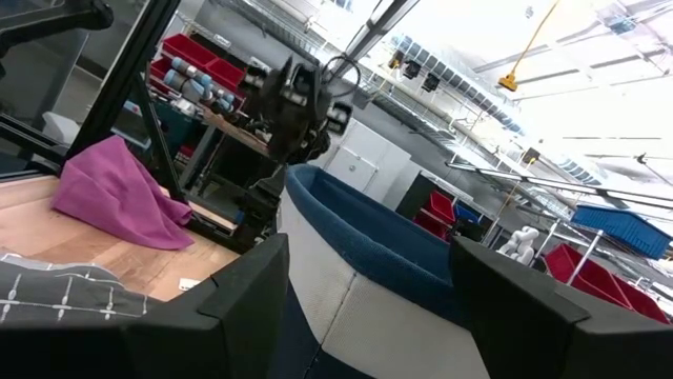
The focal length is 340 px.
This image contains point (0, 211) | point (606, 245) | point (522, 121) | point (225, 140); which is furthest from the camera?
point (522, 121)

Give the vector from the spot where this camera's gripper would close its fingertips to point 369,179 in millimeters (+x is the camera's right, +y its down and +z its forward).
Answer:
(446, -176, 4759)

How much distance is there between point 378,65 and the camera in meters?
4.494

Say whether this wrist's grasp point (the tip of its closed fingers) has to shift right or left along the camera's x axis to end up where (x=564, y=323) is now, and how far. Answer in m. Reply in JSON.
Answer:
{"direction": "right", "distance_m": 0.030}

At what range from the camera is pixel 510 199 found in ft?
16.349

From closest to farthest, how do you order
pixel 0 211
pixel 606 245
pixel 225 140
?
pixel 0 211, pixel 606 245, pixel 225 140

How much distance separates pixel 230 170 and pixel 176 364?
3330mm

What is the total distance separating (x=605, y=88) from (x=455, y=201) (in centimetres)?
227.5

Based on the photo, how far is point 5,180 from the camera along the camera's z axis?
0.531 m

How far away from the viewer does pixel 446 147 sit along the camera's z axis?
4959 mm

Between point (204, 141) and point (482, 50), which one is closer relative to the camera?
point (204, 141)

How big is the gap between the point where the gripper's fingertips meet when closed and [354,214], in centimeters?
34.8

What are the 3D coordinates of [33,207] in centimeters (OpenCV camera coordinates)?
(-44.8, 2.5, 49.7)

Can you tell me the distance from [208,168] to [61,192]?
2.650 metres

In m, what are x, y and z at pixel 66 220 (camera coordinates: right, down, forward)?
(-0.413, 0.046, 0.515)

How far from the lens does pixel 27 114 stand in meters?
1.434

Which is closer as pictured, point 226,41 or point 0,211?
point 0,211

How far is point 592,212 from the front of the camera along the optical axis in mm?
2592

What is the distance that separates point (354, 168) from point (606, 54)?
2952mm

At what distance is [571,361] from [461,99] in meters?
4.924

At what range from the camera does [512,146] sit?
4.680m

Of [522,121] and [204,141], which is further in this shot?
[522,121]

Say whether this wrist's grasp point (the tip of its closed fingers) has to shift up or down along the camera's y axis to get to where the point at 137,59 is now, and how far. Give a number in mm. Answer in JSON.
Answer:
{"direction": "up", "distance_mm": 276}

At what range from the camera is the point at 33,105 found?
144.0cm

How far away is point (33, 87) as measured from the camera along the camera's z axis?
1432 mm

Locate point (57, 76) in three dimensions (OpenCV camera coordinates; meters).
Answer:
(-1.219, -0.496, 1.468)

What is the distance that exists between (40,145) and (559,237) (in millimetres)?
3427
